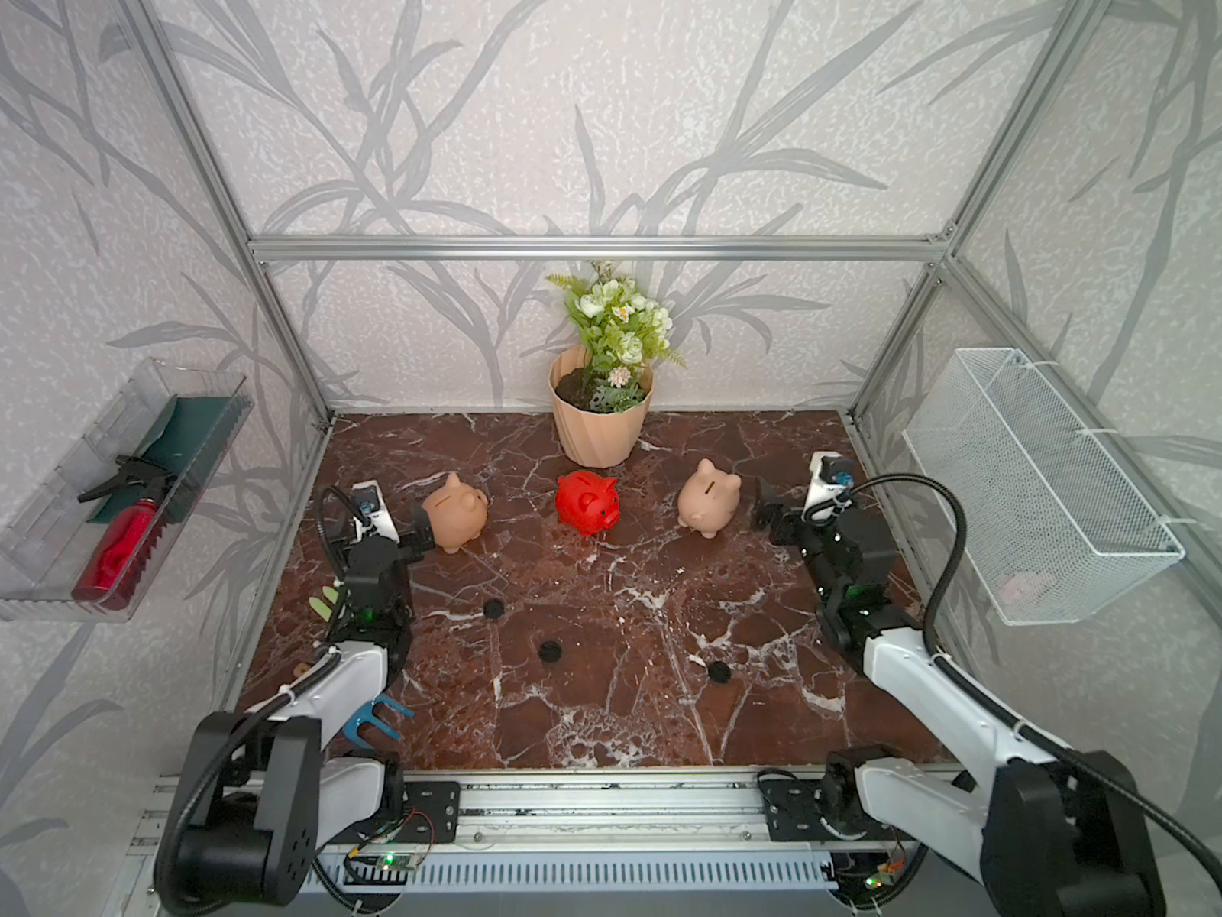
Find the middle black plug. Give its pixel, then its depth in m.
(550, 651), 0.899 m
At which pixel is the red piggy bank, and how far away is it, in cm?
(586, 502), 95.6 cm
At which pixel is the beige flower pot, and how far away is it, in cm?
(601, 414), 97.6 cm
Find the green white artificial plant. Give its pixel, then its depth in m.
(617, 328), 0.932 m
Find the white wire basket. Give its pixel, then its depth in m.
(1070, 541), 0.615 m
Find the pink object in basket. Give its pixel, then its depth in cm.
(1017, 592), 72.6 cm
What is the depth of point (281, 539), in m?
1.082
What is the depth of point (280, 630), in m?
0.916
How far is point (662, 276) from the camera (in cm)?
103.5
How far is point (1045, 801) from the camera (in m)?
0.406
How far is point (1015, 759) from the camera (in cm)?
43.4
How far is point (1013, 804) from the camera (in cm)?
41.2
